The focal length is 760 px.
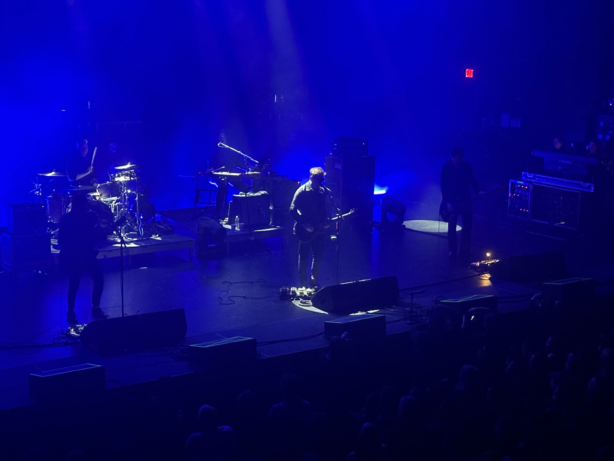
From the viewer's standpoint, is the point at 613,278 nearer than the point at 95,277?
No

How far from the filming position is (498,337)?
6863mm

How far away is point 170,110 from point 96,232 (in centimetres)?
742

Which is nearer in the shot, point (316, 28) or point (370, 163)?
point (370, 163)

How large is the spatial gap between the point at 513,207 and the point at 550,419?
9771 mm

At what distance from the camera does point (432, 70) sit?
1852 centimetres

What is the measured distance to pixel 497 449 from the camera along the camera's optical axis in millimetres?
4688

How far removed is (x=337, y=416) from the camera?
16.7ft

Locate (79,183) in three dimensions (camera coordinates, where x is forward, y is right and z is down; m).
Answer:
(11.66, -3.48, -0.72)

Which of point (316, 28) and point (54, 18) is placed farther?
point (316, 28)

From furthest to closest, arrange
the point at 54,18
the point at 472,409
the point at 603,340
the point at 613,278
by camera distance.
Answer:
1. the point at 54,18
2. the point at 613,278
3. the point at 603,340
4. the point at 472,409

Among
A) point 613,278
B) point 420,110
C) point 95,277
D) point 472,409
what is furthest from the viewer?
point 420,110

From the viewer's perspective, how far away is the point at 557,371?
590 centimetres

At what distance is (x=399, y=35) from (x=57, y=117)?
8.05 meters

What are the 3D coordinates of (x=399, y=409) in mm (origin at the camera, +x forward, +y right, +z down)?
(4953, 602, 1168)

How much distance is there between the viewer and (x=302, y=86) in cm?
1658

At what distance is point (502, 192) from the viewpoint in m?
15.9

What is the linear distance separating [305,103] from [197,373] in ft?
37.2

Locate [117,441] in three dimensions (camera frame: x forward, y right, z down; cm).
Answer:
(566, -141, 157)

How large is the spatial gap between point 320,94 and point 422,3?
3.06 metres

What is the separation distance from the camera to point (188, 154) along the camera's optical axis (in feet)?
51.3

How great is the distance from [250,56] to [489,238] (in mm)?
6185

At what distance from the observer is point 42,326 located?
8.09 metres
